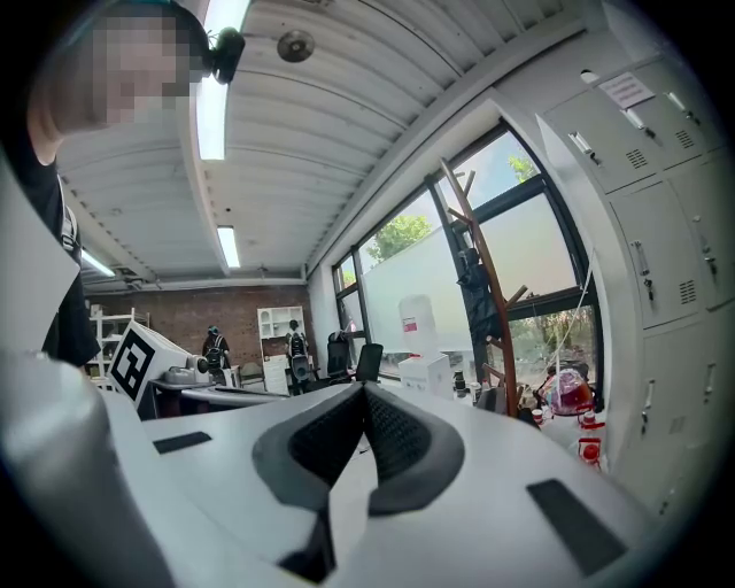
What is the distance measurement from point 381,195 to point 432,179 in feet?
1.88

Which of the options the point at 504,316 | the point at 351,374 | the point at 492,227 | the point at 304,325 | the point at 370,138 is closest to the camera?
the point at 504,316

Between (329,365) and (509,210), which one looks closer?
(509,210)

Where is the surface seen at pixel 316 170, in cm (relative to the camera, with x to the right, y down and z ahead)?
(-55.3, -134.1, 160.3)

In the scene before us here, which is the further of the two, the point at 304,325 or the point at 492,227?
the point at 304,325

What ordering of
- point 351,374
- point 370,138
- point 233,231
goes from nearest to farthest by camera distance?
point 370,138 → point 233,231 → point 351,374

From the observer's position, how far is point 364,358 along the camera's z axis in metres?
1.81

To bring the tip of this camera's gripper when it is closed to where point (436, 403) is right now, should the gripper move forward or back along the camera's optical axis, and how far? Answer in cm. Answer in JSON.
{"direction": "back", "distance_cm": 2.4}

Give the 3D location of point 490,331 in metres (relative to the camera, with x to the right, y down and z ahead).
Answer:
(0.323, 0.096, 0.395)

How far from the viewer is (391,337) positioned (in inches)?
88.93

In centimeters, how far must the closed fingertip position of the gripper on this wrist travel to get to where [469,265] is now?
49.5

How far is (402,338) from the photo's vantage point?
6.860ft

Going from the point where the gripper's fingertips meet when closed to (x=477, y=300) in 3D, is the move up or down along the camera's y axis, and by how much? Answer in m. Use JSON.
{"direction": "up", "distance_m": 0.037}

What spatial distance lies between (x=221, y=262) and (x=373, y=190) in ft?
9.21

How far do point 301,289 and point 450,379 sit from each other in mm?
3613

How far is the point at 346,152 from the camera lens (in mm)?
1467

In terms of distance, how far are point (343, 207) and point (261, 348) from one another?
10.197ft

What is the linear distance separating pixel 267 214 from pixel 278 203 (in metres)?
0.26

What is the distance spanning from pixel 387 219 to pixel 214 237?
238.7 centimetres

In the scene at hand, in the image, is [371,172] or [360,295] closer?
[371,172]

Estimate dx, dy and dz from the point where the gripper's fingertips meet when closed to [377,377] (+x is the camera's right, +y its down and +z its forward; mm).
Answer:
(96, 713, 1411)

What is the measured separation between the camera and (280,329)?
11.088ft

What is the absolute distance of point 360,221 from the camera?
7.222 feet

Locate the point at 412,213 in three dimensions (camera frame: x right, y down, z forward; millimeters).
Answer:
(528, -954, 1886)

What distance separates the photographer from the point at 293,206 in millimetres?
2039

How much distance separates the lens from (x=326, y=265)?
348.2 centimetres

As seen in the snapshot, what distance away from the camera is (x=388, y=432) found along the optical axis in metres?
0.08
